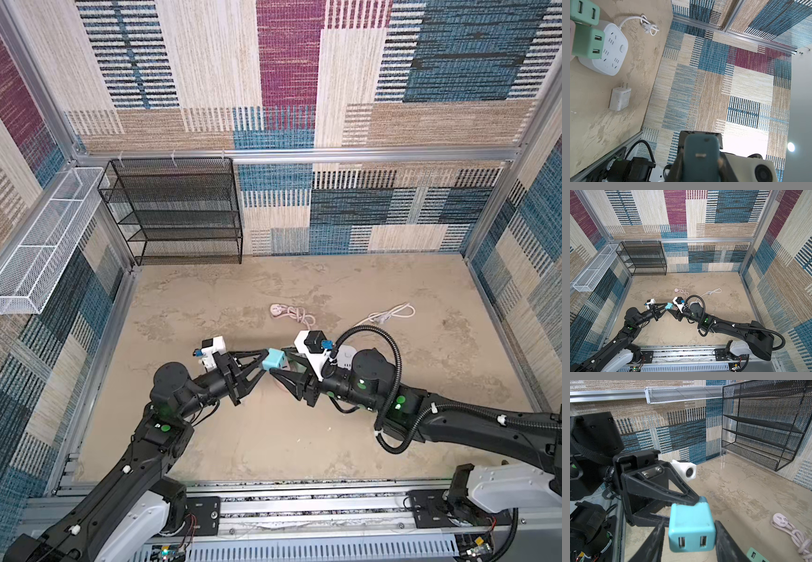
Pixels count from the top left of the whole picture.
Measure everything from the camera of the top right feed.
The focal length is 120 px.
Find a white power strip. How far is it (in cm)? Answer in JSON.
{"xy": [610, 50], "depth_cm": 26.6}
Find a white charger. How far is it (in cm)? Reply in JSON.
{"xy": [619, 99], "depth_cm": 35.0}
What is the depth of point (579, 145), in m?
0.277
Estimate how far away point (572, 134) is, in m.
0.252
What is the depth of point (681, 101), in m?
0.780
